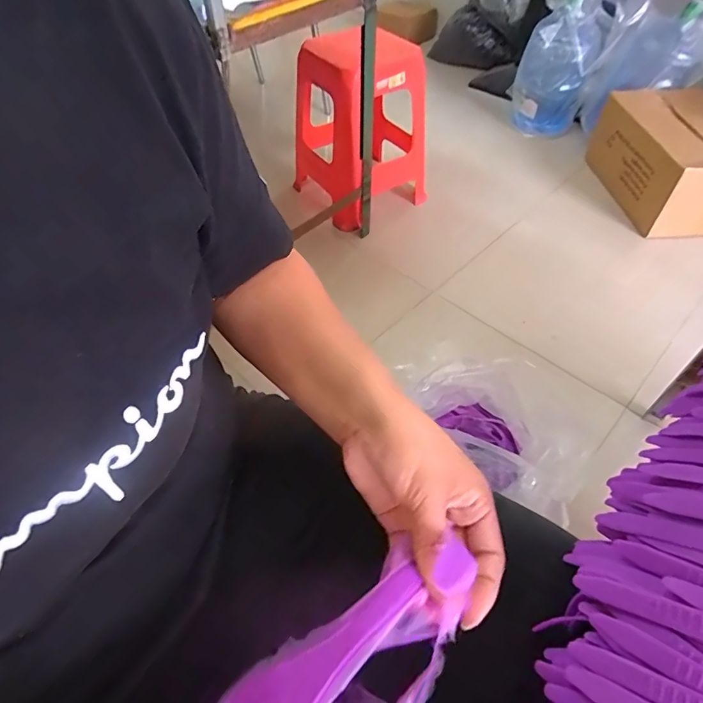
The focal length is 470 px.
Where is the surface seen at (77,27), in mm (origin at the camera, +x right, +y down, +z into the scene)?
(-106, -125, 180)

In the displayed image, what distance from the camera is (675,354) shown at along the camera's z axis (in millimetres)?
1137

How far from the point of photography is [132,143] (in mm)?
203

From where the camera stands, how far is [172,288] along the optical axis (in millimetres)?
236

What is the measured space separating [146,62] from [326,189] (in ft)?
5.376

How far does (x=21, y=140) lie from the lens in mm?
170

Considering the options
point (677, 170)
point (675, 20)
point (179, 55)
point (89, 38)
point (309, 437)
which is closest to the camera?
point (89, 38)

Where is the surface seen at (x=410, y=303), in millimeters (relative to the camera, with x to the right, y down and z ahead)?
(199, -161, 1574)

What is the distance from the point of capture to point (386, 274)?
5.416ft

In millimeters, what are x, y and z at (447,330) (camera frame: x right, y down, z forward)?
(301, -65, 1460)

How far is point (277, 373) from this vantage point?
362 millimetres

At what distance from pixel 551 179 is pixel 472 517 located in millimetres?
2287

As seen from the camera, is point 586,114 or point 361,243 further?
point 586,114

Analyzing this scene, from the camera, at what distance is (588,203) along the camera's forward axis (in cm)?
196.0

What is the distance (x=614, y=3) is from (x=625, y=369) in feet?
5.973

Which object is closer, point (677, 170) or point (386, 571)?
point (386, 571)

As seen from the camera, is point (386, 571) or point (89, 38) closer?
point (89, 38)

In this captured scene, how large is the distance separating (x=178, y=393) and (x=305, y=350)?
100 millimetres

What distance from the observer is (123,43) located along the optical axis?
19.3cm

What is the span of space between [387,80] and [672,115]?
1.142 meters

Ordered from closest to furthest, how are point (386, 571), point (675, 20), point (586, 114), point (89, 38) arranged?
point (89, 38) < point (386, 571) < point (675, 20) < point (586, 114)

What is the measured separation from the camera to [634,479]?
0.927 ft

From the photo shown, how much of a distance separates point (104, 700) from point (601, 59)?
8.938 feet
